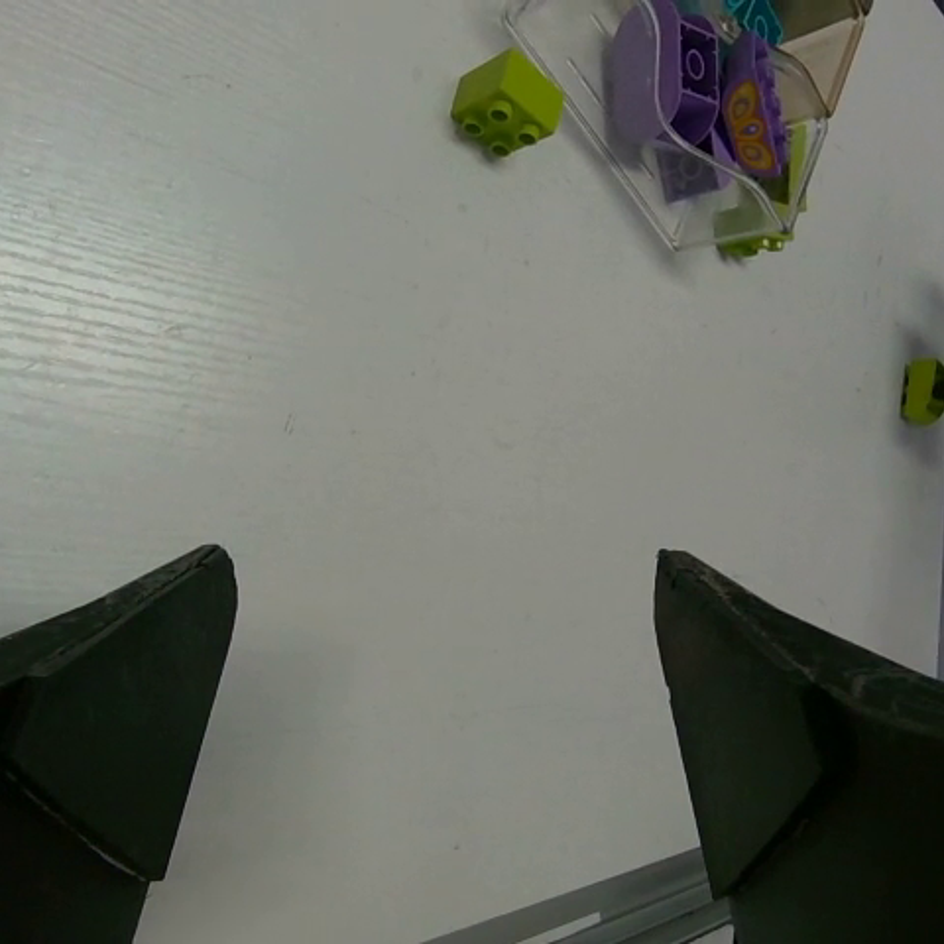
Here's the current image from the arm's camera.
The distance from the camera to the purple lego near 752,103 is 36.5 centimeters.
Relative to the camera, the lime green lego near 508,107 sits at a depth of 30.0 centimeters.
The width across the lime green lego near 508,107 works out to 3.8 centimeters.
distance from the purple lego near 752,103 to the lime green lego near 508,107 is roughly 14.0 centimeters
